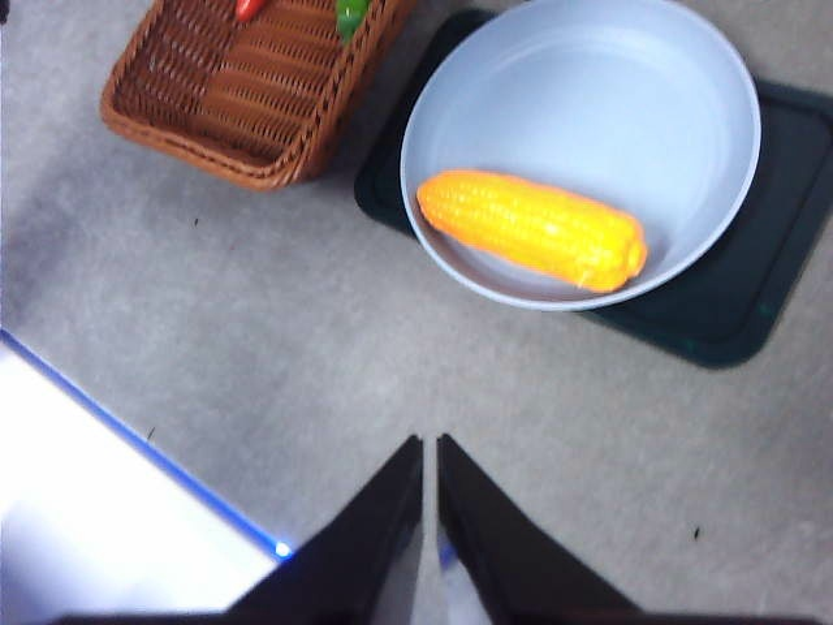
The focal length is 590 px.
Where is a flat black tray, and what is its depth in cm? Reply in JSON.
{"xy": [768, 261], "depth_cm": 31.3}
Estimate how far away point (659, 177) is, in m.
0.339
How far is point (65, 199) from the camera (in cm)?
50.4
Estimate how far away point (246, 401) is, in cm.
39.3
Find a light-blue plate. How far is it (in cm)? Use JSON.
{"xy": [625, 91], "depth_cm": 35.9}
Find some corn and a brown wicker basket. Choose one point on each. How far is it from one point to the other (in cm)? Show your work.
Corn: pixel (532, 228), depth ~ 31.2 cm
Brown wicker basket: pixel (249, 98), depth ~ 45.4 cm
Gap across the image ~ 22.7 cm
Depth gap = 45.4 - 31.2 = 14.2 cm
Distance = sqrt(gap across the image**2 + depth gap**2) = sqrt(22.7**2 + 14.2**2) = 26.8 cm
